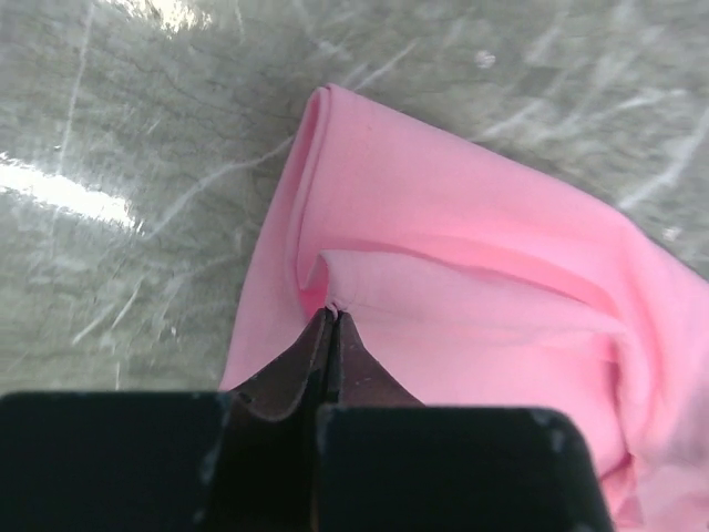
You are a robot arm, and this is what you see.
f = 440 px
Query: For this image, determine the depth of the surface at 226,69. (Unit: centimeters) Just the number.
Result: 15.6
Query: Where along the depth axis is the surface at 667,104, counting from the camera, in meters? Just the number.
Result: 0.225
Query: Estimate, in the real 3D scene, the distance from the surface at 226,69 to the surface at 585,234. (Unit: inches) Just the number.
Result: 7.6
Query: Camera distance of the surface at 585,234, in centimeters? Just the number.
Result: 23.0
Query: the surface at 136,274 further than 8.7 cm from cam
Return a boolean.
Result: true
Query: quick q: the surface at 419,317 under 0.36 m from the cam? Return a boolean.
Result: true
